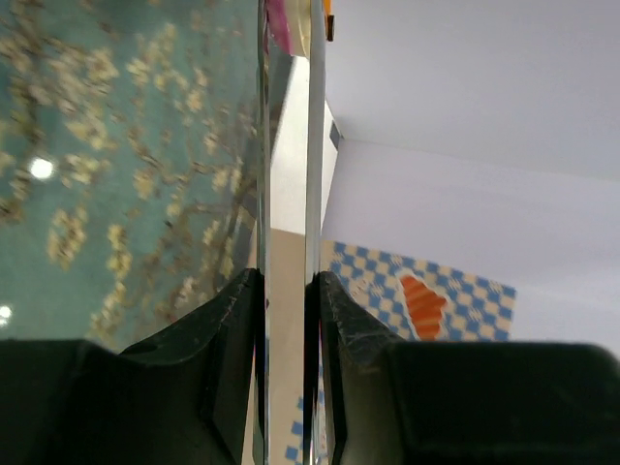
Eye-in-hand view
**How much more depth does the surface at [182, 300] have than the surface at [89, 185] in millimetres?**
115 mm.

